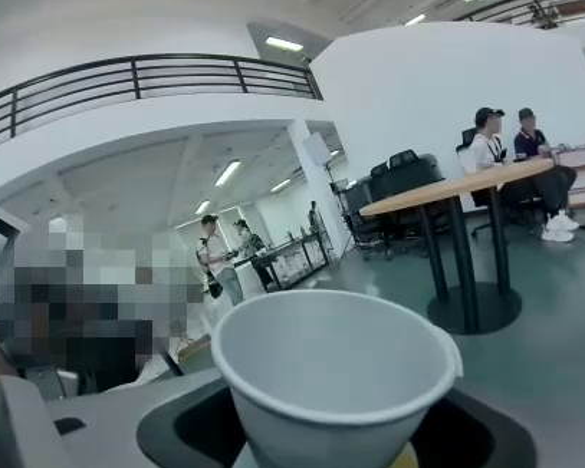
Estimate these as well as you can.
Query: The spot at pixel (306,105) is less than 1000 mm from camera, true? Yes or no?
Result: No.
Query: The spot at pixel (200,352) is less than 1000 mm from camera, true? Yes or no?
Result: No.
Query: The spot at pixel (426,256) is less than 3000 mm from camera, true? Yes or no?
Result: Yes.
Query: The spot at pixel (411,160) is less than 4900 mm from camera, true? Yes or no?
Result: Yes.
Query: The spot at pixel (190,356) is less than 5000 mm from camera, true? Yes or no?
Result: Yes.
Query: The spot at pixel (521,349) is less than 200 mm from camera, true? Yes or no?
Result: No.
